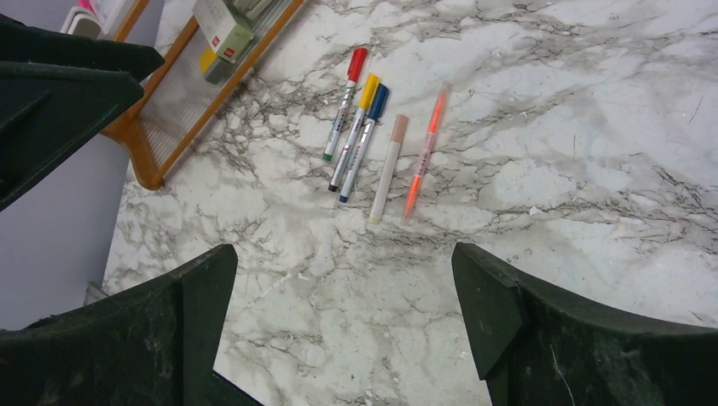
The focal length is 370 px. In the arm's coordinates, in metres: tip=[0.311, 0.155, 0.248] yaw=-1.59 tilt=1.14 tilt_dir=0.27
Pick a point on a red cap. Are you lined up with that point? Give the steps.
Red cap: at (360, 52)
Going straight down, the gripper lands at: (484, 262)
Error right in the picture ≈ -0.124 m
Error up in the picture ≈ 0.250 m
Picture right, in the arm's axes = (cos(yaw), sin(yaw)) = (cos(-1.59), sin(-1.59)) = (-0.019, -1.000)
Picture up, in the arm's axes = (-sin(yaw), cos(yaw)) = (1.000, -0.019)
Move = error right * picture right + error up * picture up = -0.124 * (-0.019, -1.000) + 0.250 * (1.000, -0.019) = (0.252, 0.119) m
Goal = tip + move = (0.311, 0.155) + (0.252, 0.119) = (0.563, 0.274) m
Distance to move = sqrt(0.252^2 + 0.119^2) = 0.279 m
Lined up (within 0.02 m)? 0.279 >= 0.02, so no
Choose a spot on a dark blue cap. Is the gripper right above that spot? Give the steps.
Dark blue cap: at (382, 90)
Going straight down, the gripper lands at: (484, 262)
Error right in the picture ≈ -0.096 m
Error up in the picture ≈ 0.193 m
Picture right, in the arm's axes = (cos(yaw), sin(yaw)) = (cos(-1.59), sin(-1.59)) = (-0.019, -1.000)
Picture up, in the arm's axes = (-sin(yaw), cos(yaw)) = (1.000, -0.019)
Move = error right * picture right + error up * picture up = -0.096 * (-0.019, -1.000) + 0.193 * (1.000, -0.019) = (0.195, 0.092) m
Goal = tip + move = (0.311, 0.155) + (0.195, 0.092) = (0.506, 0.247) m
Distance to move = sqrt(0.195^2 + 0.092^2) = 0.216 m
Lined up (within 0.02 m)? 0.216 >= 0.02, so no
